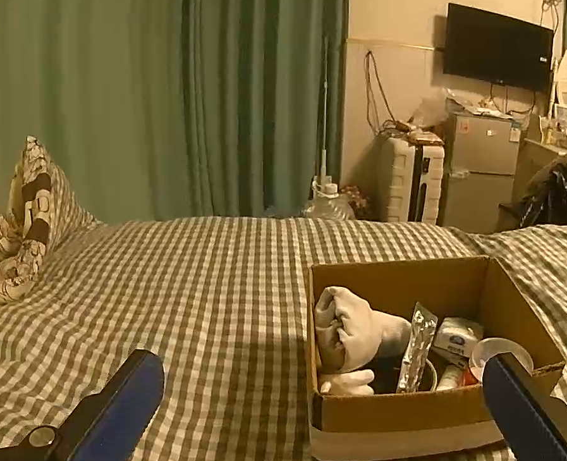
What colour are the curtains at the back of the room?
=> The curtains are green.
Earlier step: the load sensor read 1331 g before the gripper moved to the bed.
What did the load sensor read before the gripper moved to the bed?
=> 1331 g
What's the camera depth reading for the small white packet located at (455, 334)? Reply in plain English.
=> Roughly 37.0 cm.
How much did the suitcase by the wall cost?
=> I can't tell its price from the photo.
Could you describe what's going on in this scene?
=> An open box holding a rolled-up cloth and various small items sits on a checked bed cover, with two gripper fingers reaching in from the bottom of the view. Behind the bed there are long curtains, a suitcase, a small fridge and a screen mounted on the wall.
